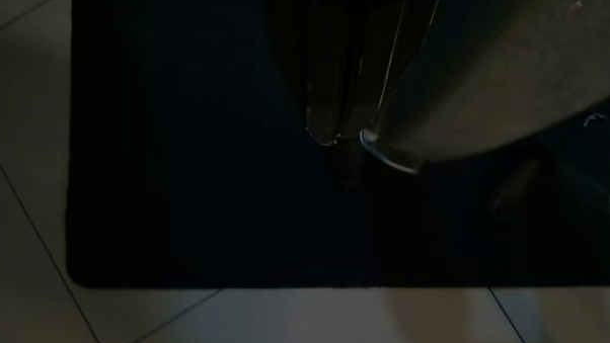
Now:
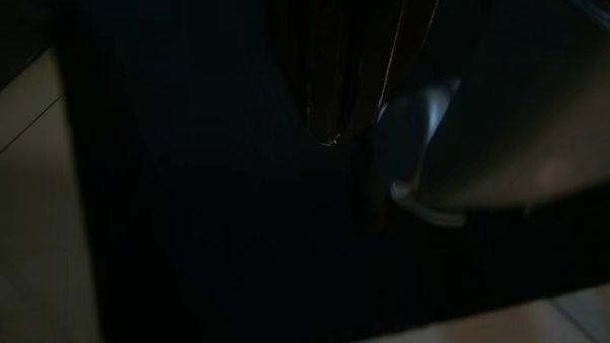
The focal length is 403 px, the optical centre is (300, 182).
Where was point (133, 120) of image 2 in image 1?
[140, 27]
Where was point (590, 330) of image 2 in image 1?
[517, 326]
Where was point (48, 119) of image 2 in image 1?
[55, 5]
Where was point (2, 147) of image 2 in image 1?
[5, 21]
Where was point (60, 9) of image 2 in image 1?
out of view
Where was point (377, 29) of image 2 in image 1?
on the gripper
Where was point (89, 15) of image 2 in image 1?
out of view
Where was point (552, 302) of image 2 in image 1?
[492, 293]
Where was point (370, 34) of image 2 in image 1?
on the gripper
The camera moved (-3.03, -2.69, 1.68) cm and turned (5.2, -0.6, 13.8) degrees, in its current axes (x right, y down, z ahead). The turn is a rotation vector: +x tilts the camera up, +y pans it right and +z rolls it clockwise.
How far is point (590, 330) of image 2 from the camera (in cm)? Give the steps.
Same point in image 1: (517, 326)
Lens distortion: small
With the camera's turn undone = (517, 326) rotated by (-5.2, 0.6, -13.8) degrees = (563, 310)
Parallax in x = 563 − 590 = -27 px
Pixels from centre = 563 − 300 = 263 px
Depth = (focal length × move right − pixels from centre × move ahead) / parallax = (403 × (-3.03) − 263 × 1.68) / (-27) = (-1221.09 − 441.84) / (-27) = -1662.93 / (-27) = 61.6 cm
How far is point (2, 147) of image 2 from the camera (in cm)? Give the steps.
Same point in image 1: (5, 21)
Lens distortion: small
With the camera's turn undone = (5, 21) rotated by (-5.2, 0.6, -13.8) degrees = (-6, 134)
Parallax in y = 134 − 147 = -13 px
Pixels from centre = 134 − 182 = -48 px
Depth = (focal length × move down − pixels from centre × move ahead) / parallax = (403 × (-2.69) − (-48) × 1.68) / (-13) = (-1084.07 − (-80.64)) / (-13) = -1003.43 / (-13) = 77.2 cm
